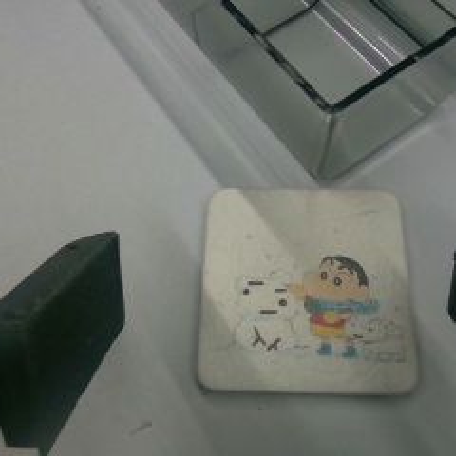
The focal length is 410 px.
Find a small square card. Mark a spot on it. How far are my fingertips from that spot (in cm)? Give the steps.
Where the fingertips would meet: pixel (282, 251), depth: about 11.2 cm
Small square card: pixel (308, 327), depth: about 11.4 cm
Ahead = object depth - fingertip depth = 11.4 - 11.2 = 0.2 cm
Right of the fingertips: about 0.7 cm
Down from the fingertips: about 2.1 cm
Total distance = sqrt(ahead^2 + right^2 + down^2) = sqrt(0.2^2 + 0.7^2 + 2.1^2) = 2.2 cm
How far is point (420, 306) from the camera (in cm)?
11.9
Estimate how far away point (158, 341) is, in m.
0.119
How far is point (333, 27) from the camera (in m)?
0.152
